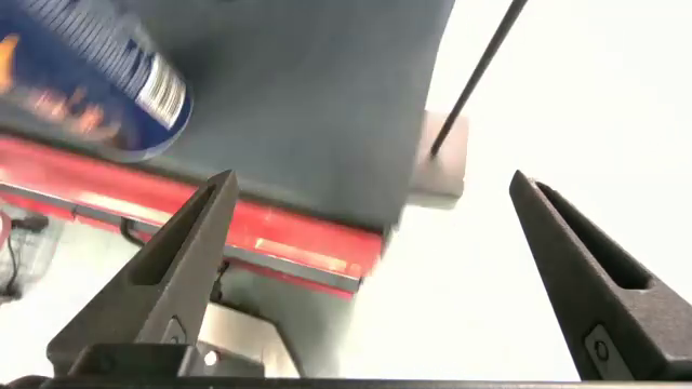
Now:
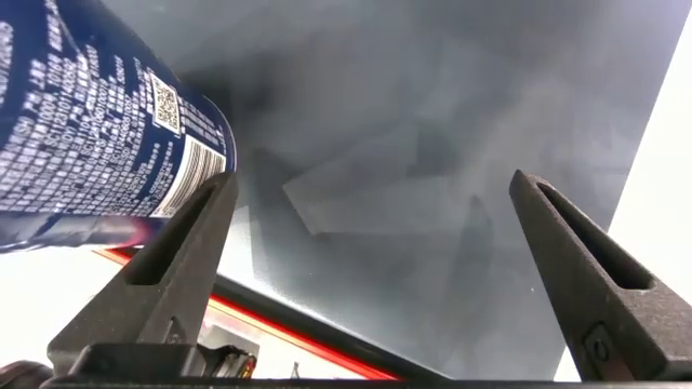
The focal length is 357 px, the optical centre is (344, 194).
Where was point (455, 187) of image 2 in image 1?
[344, 86]
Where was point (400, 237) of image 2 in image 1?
[312, 120]
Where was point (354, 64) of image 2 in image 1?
[272, 29]
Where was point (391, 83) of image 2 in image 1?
[296, 36]
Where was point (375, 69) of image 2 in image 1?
[285, 30]
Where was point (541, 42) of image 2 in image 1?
out of view
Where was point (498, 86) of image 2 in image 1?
[363, 27]
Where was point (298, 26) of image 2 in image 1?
[236, 14]
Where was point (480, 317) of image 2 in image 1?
[370, 158]
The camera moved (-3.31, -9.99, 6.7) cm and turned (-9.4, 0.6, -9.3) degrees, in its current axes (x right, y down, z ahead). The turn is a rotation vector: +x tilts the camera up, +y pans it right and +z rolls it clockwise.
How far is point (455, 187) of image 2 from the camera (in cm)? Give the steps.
Match in image 1: (344, 86)
Lens distortion: small
Without the rotation = (344, 86) rotated by (9.4, -0.6, 9.3) degrees = (364, 20)
Parallax in y = 20 - 187 = -167 px
Pixels from centre = 20 - 194 = -174 px
Depth = (focal length × move down - pixels from centre × move ahead) / parallax = (357 × (-9.99) - (-174) × 6.7) / (-167) = (-3566.43 - (-1165.8)) / (-167) = -2400.63 / (-167) = 14.4 cm
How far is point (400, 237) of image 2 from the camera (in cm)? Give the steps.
Match in image 1: (312, 120)
Lens distortion: small
Without the rotation = (312, 120) rotated by (9.4, -0.6, 9.3) degrees = (324, 51)
Parallax in y = 51 - 237 = -186 px
Pixels from centre = 51 - 194 = -143 px
Depth = (focal length × move down - pixels from centre × move ahead) / parallax = (357 × (-9.99) - (-143) × 6.7) / (-186) = (-3566.43 - (-958.1)) / (-186) = -2608.33 / (-186) = 14.0 cm
